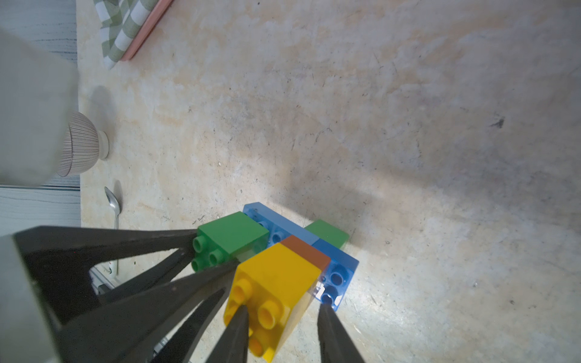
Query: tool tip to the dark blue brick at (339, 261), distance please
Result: About 46 mm.
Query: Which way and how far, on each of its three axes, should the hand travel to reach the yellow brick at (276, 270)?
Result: Left: 5 mm, up: 16 mm and forward: 6 mm.
